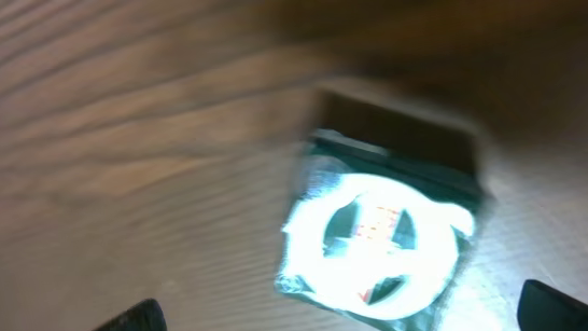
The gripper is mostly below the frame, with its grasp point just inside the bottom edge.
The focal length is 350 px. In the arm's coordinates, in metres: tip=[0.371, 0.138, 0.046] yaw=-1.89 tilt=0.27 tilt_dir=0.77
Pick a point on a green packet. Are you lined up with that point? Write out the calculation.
Green packet: pixel (378, 230)
Spot straight below the gripper: (352, 265)
Offset right in the picture: about 0.008 m
Offset up in the picture: about 0.014 m
Picture right, in the arm's axes = (cos(yaw), sin(yaw)) = (cos(-1.89), sin(-1.89)) = (-0.314, -0.949)
Picture up, in the arm's axes = (-sin(yaw), cos(yaw)) = (0.949, -0.314)
Move = offset right * picture right + offset up * picture up = 0.008 * (-0.314, -0.949) + 0.014 * (0.949, -0.314) = (0.011, -0.012) m
Target = tip + move = (0.371, 0.138) + (0.011, -0.012) = (0.382, 0.126) m
Length of the move = sqrt(0.011^2 + (-0.012)^2) = 0.016 m
Lined up (within 0.02 m)? 0.016 < 0.02, so yes
